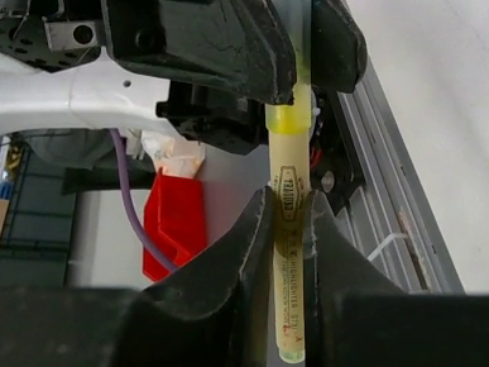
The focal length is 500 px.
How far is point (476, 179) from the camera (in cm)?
29.8
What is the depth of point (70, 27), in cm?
16.3
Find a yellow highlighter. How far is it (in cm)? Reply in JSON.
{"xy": [286, 120], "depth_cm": 13.1}
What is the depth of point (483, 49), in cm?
30.8
